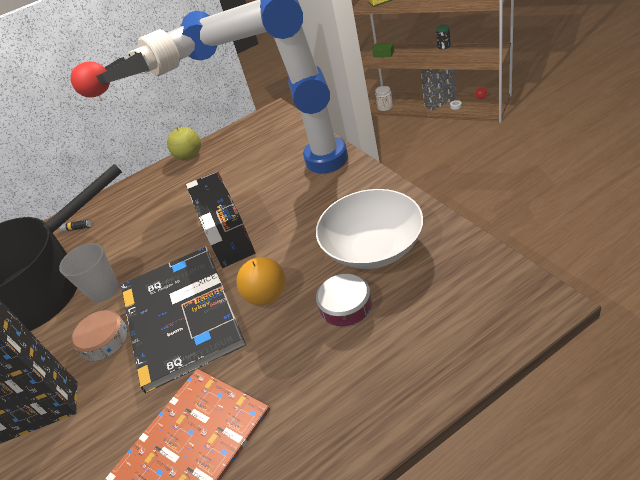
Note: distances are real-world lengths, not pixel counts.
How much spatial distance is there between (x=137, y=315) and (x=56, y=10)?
0.797 m

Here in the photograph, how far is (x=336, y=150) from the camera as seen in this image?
1134mm

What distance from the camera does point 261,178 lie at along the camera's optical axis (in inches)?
46.51

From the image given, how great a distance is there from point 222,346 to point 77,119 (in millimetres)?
879

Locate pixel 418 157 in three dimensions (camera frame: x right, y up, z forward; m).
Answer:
(0.459, 0.384, 2.574)

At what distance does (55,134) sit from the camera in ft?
4.622

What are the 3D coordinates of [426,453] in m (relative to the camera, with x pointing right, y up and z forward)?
(0.136, -0.273, 0.705)

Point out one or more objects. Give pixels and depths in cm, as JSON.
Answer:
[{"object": "cup", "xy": [93, 279], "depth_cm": 96.3}, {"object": "box", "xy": [220, 219], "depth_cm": 95.1}]

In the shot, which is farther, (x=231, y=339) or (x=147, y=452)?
(x=231, y=339)

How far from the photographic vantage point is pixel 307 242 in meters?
1.005

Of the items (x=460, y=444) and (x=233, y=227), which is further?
(x=460, y=444)

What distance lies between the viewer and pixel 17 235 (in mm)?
1083

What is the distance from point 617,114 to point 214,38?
212.0cm

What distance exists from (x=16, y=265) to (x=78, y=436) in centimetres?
46.6

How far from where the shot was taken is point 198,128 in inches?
63.59

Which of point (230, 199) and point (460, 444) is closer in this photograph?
point (230, 199)

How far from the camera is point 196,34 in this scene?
1048mm

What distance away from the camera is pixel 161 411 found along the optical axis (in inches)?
31.44
